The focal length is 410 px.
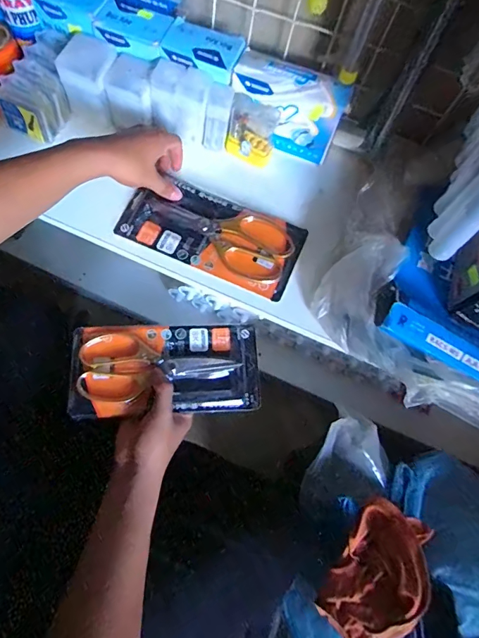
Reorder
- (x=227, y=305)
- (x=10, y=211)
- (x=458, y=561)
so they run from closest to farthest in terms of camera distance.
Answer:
(x=10, y=211), (x=458, y=561), (x=227, y=305)

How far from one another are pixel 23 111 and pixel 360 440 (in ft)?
2.03

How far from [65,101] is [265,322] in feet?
1.54

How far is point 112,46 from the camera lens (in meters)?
0.50

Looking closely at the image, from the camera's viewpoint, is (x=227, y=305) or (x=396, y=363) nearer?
(x=396, y=363)

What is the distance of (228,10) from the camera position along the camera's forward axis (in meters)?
0.53

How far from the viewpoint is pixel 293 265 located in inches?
20.74

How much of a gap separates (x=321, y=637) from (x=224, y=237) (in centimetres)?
48.3

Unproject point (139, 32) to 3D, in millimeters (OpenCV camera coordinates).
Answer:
(-126, -361, 489)

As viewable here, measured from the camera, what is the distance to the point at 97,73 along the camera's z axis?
0.49 metres

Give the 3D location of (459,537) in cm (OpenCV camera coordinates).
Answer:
(25.2, 25.2, 51.6)

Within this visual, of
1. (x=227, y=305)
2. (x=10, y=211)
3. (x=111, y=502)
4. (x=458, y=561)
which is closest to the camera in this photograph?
(x=10, y=211)

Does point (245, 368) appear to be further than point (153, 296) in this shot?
No

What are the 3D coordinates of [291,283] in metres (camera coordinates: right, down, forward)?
(0.062, -0.046, 0.517)

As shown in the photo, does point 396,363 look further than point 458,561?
No

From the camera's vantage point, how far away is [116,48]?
1.627 ft

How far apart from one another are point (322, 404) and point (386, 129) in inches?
18.08

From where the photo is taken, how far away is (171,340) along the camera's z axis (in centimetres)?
52.3

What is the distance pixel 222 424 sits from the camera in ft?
2.57

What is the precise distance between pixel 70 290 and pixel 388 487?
65.9 cm

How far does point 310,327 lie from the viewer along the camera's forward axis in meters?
0.50

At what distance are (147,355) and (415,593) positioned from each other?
1.273 ft

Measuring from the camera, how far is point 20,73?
0.50 meters
